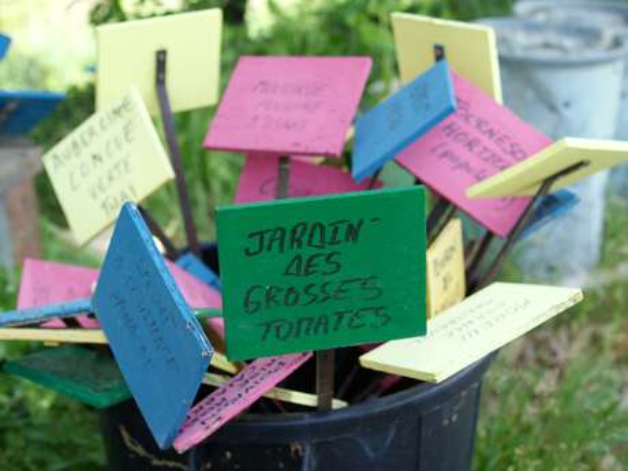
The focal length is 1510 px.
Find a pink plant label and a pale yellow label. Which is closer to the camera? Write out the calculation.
Pink plant label: at (474, 154), depth ≈ 167.1 cm
Pale yellow label: at (473, 329), depth ≈ 147.1 cm
Compare the depths: 147.1 < 167.1
Closer to the camera: pale yellow label
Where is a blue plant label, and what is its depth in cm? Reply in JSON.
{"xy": [402, 119], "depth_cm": 163.6}
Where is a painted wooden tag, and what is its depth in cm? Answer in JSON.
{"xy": [150, 326], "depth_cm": 141.1}
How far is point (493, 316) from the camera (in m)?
1.487
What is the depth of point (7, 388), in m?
2.156
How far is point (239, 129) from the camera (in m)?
1.726
